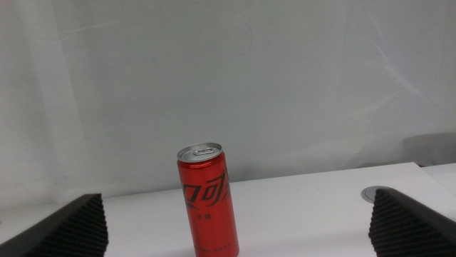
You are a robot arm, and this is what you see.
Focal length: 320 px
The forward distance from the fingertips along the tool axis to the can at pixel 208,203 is 20.9 centimetres.
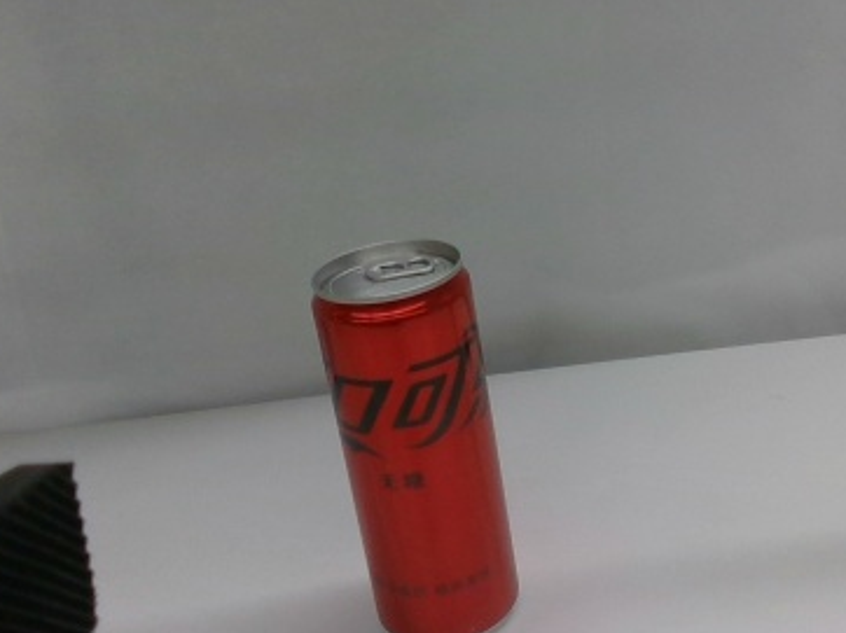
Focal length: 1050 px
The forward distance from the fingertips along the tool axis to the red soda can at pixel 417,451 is 21.5 centimetres.
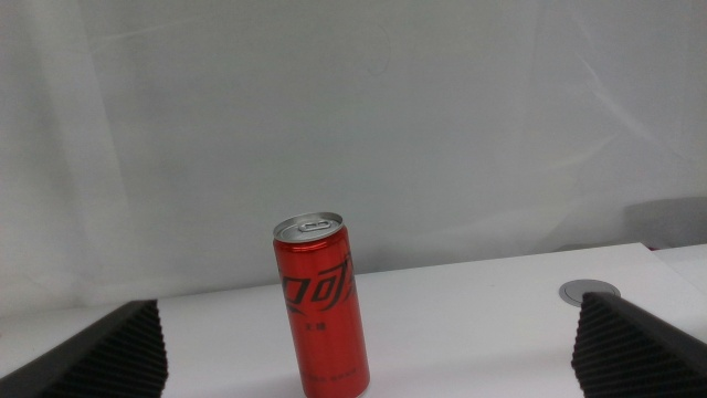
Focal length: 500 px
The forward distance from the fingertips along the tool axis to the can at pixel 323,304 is 21.1 centimetres.
